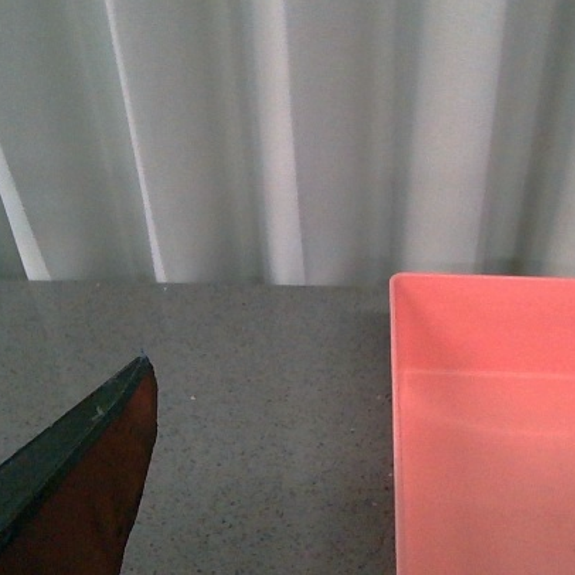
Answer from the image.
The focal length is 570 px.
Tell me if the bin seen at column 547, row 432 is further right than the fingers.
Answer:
Yes.
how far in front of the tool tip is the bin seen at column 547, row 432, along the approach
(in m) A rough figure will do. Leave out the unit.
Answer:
0.24
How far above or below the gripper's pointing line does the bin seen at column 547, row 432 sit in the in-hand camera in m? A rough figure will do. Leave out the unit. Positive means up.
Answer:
-0.29
